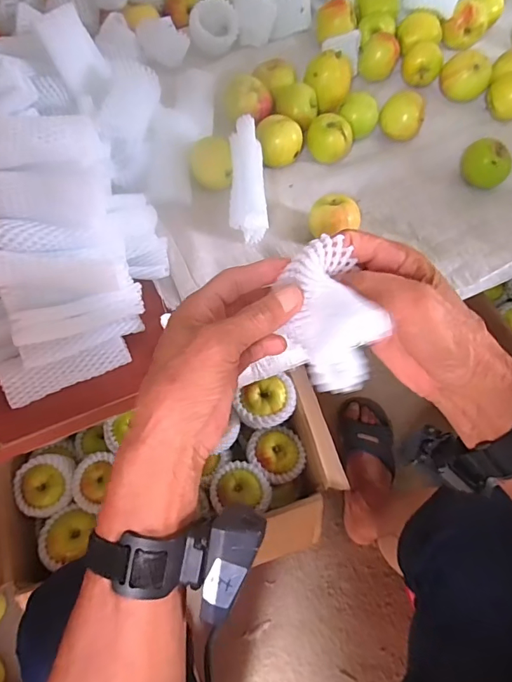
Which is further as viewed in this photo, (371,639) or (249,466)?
(371,639)

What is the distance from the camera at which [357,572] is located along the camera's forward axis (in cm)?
74.5

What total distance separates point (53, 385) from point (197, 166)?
1.051 feet

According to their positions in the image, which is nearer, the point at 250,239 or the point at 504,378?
the point at 504,378

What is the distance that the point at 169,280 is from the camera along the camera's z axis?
0.519m

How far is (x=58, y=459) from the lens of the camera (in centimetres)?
60.4

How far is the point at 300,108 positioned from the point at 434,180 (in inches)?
8.11

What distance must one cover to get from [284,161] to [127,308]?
12.01 inches

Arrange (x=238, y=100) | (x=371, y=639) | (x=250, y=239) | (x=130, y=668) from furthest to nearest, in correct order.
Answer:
(x=371, y=639), (x=238, y=100), (x=250, y=239), (x=130, y=668)

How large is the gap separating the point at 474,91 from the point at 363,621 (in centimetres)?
83.4

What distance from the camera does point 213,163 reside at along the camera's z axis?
22.38 inches

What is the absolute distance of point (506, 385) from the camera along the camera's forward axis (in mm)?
285

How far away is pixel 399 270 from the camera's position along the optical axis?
307 millimetres

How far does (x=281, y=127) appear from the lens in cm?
58.6

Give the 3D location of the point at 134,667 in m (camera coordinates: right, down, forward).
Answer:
(-0.070, 0.187, 0.257)

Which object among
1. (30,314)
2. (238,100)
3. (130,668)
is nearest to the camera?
(130,668)

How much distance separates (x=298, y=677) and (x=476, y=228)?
703mm

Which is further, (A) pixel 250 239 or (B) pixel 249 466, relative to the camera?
(B) pixel 249 466

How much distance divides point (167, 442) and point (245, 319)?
0.088 metres

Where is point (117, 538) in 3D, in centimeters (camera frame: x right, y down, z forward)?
(-8.1, 11.6, 26.3)

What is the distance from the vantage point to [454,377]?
0.969ft

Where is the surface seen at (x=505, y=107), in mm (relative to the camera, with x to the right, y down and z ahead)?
(361, -339, 664)

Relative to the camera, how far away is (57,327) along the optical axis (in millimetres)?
431
